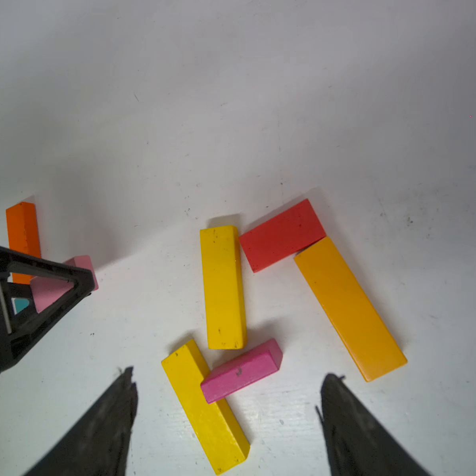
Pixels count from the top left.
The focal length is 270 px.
1. How far in front of the end effector tip, along its axis, is the red block seen at <283, 235>? Answer in centimetres.
12.0
2. Give the lateral move that would center the gripper on the red block seen at <283, 235>. Answer in centimetres. Positive means right.
4.1
3. Q: lateral offset of the amber block seen at <351, 308> from the end effector's fingertips. Answer in centimetres. Positive means right.
8.4
4. Along the gripper's pointing direction, would the amber block seen at <351, 308> lie beyond a 5 centimeters advance?
Yes
